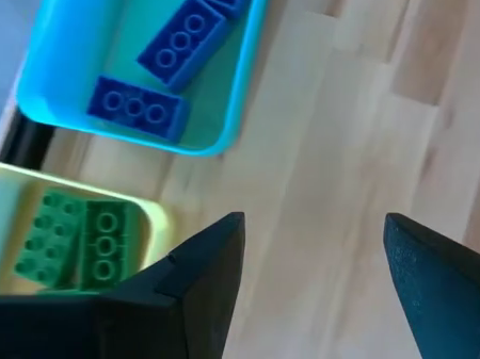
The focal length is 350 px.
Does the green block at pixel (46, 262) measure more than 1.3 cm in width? yes
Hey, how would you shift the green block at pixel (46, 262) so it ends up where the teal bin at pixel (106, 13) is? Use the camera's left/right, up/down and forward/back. 3.2 cm to the right, 17.9 cm up, 1.8 cm forward
